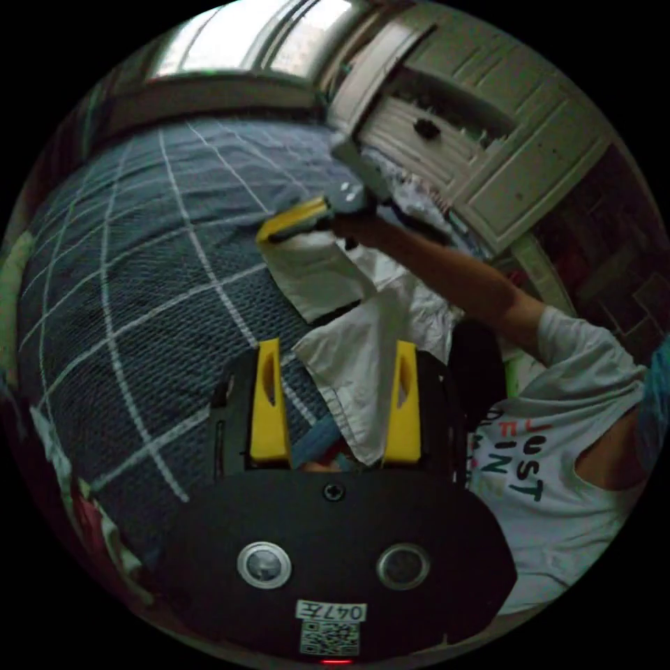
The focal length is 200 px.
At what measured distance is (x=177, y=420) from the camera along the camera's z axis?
7.40 inches

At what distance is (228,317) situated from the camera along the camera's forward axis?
0.273 m

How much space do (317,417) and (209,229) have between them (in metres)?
0.423

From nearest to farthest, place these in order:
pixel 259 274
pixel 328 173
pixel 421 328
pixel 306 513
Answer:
pixel 306 513
pixel 259 274
pixel 421 328
pixel 328 173

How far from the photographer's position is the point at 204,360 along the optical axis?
234mm

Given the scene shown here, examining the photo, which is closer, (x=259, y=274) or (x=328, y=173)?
(x=259, y=274)

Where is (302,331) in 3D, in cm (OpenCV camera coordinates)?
(-5.8, -1.5, 32.0)

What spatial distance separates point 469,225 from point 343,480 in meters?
1.725

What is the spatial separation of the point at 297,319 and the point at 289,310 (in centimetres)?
2.1

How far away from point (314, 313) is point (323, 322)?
2.1cm

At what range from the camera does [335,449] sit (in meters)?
0.261

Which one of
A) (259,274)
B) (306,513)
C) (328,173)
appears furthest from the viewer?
(328,173)

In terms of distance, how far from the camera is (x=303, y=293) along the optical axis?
34.3 centimetres

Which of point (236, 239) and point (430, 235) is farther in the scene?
point (430, 235)

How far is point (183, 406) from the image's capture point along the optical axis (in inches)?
7.81

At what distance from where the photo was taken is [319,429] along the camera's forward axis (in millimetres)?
261

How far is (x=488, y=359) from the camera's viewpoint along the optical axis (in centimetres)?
48.7

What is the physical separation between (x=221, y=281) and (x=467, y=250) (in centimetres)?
127.3

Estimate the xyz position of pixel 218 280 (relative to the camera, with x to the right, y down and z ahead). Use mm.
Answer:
(-205, -104, 292)

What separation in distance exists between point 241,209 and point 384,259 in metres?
0.387

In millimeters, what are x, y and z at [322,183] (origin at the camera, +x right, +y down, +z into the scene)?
(-59, -614, 627)

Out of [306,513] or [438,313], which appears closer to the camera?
[306,513]

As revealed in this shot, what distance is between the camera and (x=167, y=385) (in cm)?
19.8
